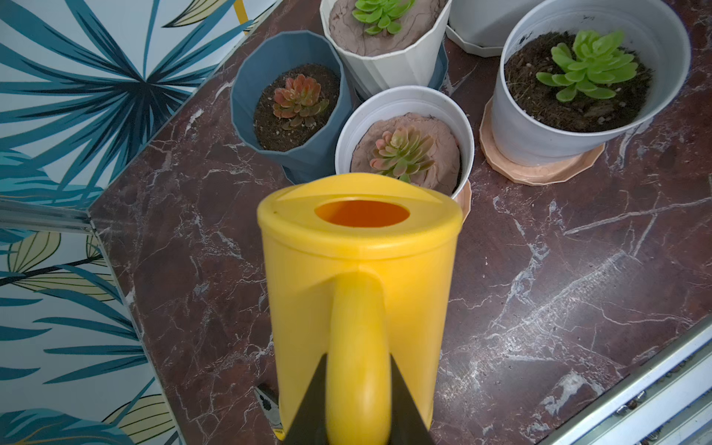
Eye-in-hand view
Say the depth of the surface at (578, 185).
11.9 in
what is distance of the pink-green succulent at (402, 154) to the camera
9.5 in
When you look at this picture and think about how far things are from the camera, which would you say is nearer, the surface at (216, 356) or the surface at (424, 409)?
the surface at (424, 409)
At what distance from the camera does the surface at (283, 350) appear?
4.2 in
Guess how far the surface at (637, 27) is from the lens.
8.6 in
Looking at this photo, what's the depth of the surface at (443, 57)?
13.7 in
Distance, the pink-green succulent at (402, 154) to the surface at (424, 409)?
7.5 in
